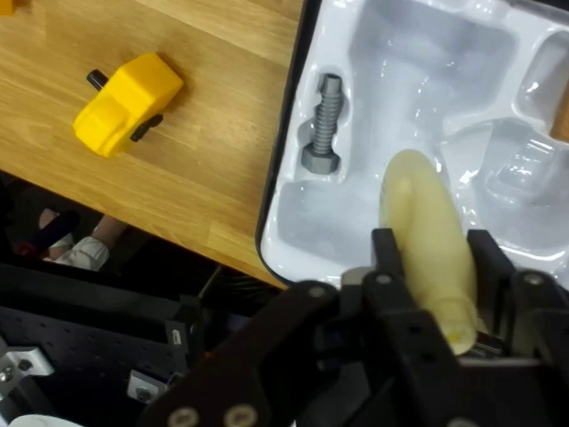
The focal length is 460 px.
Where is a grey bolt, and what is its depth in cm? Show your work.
Pixel: (325, 124)
Endpoints: (319, 173), (325, 74)
Size in pixels = sqrt((325 - 319)**2 + (173 - 74)**2) = 99 px
Real size ~ 5.1 cm
Depth = focal length * real size / size in pixels = 460 * 5.1 / 99 = 23.7 cm
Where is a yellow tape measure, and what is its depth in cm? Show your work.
Pixel: (129, 105)
Endpoints: (81, 141), (162, 60)
Size in pixels = sqrt((162 - 81)**2 + (141 - 60)**2) = 115 px
Real size ~ 6.5 cm
Depth = focal length * real size / size in pixels = 460 * 6.5 / 115 = 26.0 cm
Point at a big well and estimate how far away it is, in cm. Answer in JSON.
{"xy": [432, 60], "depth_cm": 22.0}
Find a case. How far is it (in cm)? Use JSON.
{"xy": [320, 227], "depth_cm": 25.7}
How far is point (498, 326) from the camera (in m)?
0.139
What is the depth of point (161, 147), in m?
0.309
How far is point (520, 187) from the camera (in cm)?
26.3
